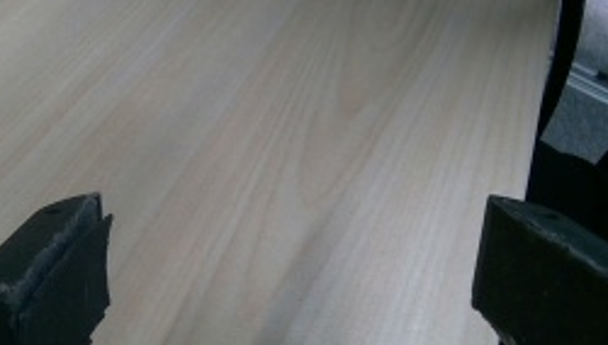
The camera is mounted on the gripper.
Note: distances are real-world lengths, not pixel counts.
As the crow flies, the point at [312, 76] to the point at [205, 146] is 5 cm.
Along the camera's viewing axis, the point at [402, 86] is 21 cm out.
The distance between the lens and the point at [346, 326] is 15 cm.
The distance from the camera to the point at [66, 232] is 8 cm.
